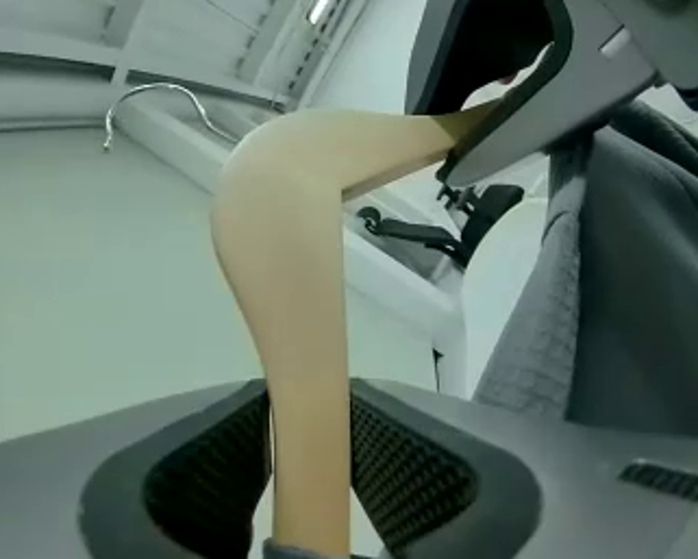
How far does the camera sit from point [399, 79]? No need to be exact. 359 cm
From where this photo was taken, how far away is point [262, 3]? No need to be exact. 219 cm
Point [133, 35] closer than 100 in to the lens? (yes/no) yes
